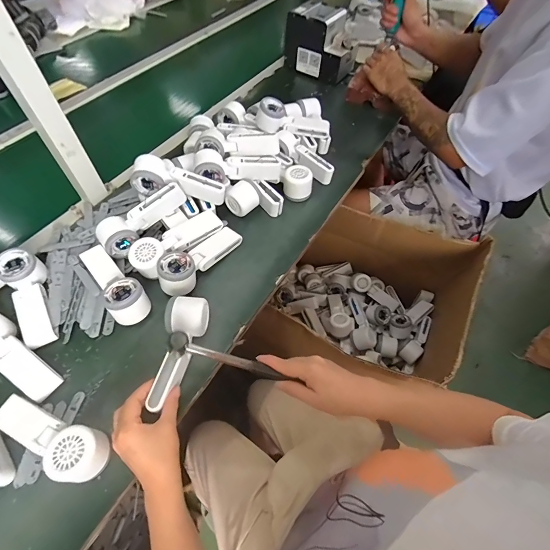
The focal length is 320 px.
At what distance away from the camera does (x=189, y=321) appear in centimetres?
47.1

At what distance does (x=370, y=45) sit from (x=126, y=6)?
0.913 metres

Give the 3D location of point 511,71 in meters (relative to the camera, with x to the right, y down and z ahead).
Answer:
(0.452, -0.389, 0.619)

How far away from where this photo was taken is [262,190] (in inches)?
25.26

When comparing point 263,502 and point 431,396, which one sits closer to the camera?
point 431,396

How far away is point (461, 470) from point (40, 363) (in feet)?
1.746

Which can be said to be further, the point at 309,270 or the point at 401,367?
the point at 309,270

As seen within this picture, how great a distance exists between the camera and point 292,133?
2.426ft

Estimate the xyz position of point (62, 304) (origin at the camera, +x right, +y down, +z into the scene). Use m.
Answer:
(-0.343, 0.048, 0.523)

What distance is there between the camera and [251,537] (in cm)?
50.0

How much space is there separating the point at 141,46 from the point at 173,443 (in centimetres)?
149.9

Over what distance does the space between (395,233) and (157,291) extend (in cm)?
62.3

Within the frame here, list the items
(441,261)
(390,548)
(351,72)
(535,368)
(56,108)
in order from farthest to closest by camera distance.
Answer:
(535,368) > (351,72) > (441,261) > (56,108) > (390,548)

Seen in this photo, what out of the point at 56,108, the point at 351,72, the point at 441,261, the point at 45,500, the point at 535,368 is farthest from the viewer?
the point at 535,368

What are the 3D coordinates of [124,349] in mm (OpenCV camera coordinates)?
(-233, 115, 502)

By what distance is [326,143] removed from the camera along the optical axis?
2.475 feet

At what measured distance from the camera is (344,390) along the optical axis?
408 mm

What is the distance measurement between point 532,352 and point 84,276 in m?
1.590

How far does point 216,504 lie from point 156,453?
0.250 metres

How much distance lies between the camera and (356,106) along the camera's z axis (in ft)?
3.022

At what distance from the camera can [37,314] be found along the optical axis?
0.510 meters

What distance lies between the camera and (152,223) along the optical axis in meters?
0.594

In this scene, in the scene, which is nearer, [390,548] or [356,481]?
[390,548]
